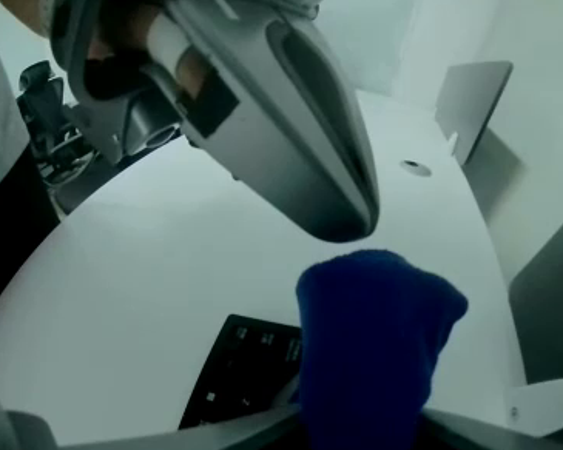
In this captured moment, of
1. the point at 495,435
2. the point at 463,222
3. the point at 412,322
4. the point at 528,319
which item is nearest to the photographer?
the point at 495,435

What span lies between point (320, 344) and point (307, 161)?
0.202 ft

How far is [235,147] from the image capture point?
0.082 meters

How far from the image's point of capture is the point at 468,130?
16.73 inches

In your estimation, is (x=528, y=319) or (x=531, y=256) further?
(x=531, y=256)

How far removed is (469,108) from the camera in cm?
43.9

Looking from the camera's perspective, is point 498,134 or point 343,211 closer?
point 343,211

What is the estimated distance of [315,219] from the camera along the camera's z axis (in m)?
0.093

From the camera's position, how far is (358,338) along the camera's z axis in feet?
0.218

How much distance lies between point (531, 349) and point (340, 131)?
21.3 cm

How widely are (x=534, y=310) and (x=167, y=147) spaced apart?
0.722 meters

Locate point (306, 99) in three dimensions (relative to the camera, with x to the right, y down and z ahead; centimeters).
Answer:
(0.6, -4.4, 8.2)

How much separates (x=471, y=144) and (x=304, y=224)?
1.675ft

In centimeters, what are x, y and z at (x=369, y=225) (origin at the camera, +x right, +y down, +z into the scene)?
(3.5, -0.1, 9.1)

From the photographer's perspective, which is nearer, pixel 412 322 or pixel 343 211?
pixel 412 322

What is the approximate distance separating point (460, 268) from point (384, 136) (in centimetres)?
47.4

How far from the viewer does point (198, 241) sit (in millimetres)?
282

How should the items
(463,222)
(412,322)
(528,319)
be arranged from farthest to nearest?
(463,222) > (528,319) > (412,322)

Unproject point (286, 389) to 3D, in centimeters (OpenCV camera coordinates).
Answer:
(-0.3, 9.3, 11.6)

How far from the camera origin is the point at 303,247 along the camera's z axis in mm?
256

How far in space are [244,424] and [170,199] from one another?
0.359m

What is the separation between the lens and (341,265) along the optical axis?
0.086 m

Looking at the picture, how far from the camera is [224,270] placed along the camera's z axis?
0.240 m
